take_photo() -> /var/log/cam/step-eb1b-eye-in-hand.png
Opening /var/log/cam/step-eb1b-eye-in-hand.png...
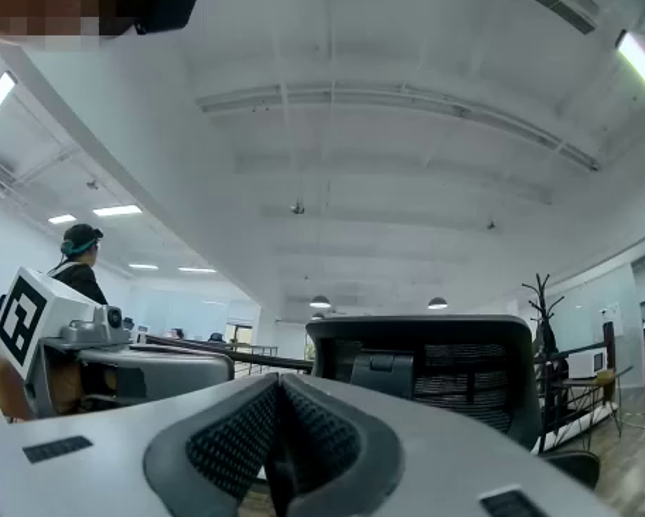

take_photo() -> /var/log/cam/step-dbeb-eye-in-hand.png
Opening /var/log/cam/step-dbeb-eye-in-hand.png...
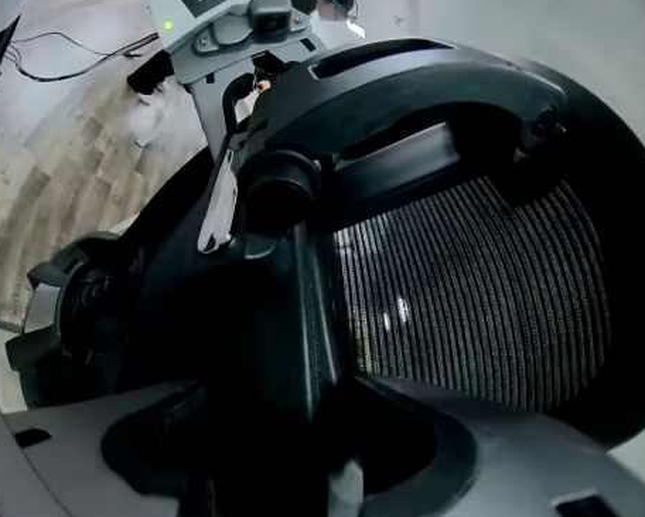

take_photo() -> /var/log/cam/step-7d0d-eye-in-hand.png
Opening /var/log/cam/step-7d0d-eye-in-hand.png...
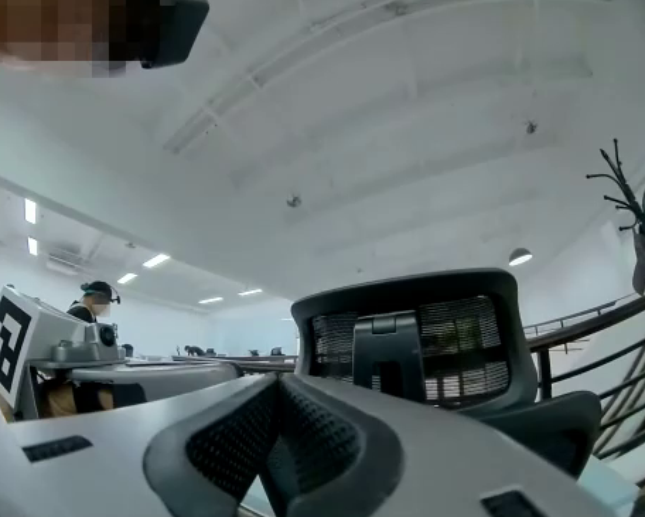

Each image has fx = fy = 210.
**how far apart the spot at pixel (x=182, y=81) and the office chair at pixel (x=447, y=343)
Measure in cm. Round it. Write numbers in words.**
three hundred twenty-eight centimetres

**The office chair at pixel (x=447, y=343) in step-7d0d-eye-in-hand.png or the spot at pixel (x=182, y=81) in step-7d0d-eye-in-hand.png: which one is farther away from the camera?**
the spot at pixel (x=182, y=81) in step-7d0d-eye-in-hand.png

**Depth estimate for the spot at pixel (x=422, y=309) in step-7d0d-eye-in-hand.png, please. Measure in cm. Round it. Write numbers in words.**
twenty-two centimetres

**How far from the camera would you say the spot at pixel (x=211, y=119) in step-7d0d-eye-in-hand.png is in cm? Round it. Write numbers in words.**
two hundred forty centimetres

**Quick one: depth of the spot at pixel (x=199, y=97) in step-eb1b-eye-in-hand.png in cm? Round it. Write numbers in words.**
two hundred eighteen centimetres

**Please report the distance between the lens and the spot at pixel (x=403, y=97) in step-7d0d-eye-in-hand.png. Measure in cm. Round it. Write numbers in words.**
two hundred seventy-nine centimetres

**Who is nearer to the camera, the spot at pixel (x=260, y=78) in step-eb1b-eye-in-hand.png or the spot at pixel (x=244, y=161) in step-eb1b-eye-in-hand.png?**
the spot at pixel (x=260, y=78) in step-eb1b-eye-in-hand.png

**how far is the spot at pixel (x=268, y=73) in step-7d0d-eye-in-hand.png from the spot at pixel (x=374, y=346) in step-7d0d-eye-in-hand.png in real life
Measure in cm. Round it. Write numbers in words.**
two hundred ninety-seven centimetres

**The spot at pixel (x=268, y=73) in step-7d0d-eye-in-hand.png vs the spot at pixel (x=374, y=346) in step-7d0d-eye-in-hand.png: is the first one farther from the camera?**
yes

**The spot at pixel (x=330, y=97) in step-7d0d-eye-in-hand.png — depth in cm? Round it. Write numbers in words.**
two hundred sixty-nine centimetres

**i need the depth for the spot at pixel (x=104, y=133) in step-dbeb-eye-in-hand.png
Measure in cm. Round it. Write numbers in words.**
eighty-nine centimetres

